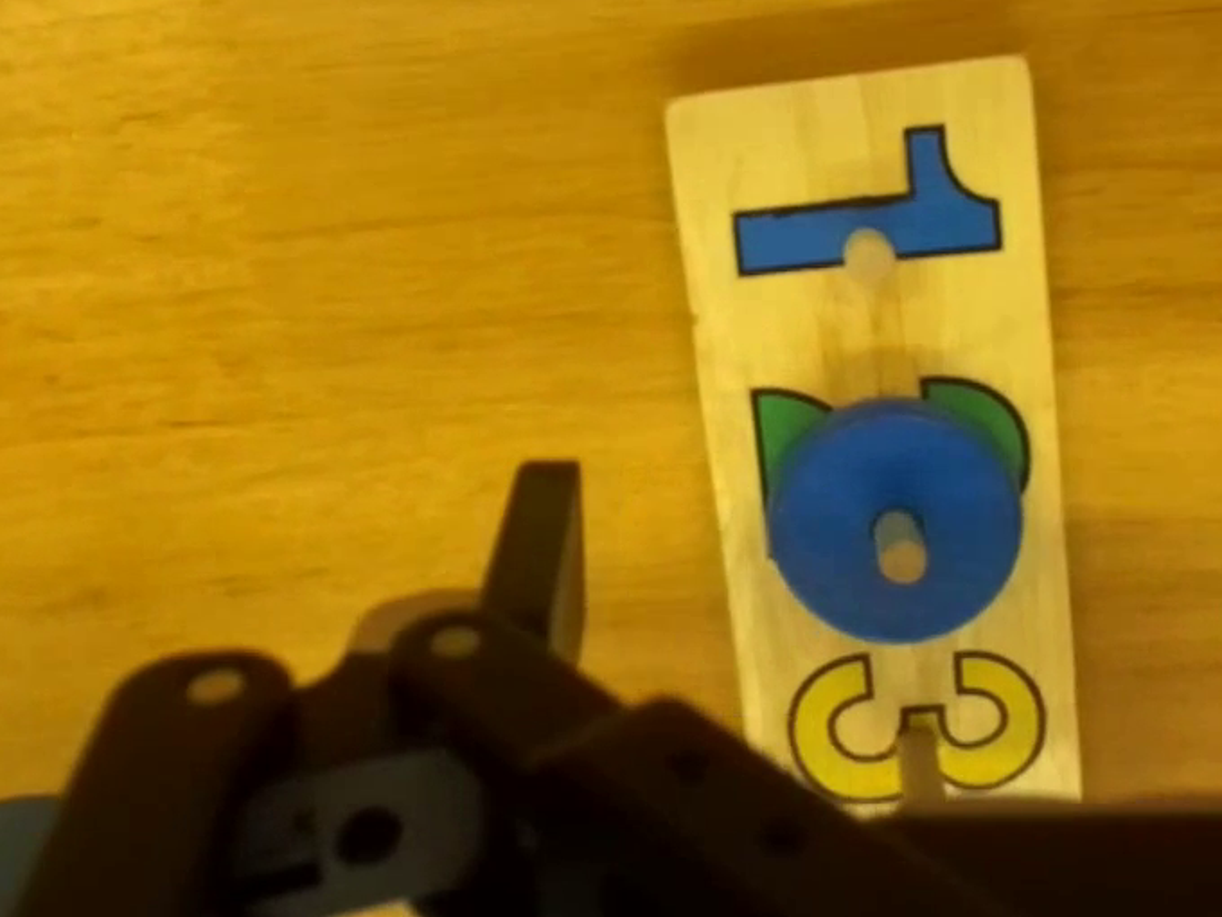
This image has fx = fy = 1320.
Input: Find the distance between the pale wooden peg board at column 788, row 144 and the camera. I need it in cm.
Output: Roughly 19.9 centimeters.
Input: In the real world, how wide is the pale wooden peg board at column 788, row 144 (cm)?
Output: roughly 5.5 centimeters
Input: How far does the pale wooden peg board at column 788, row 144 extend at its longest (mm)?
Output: That's around 102 millimeters.
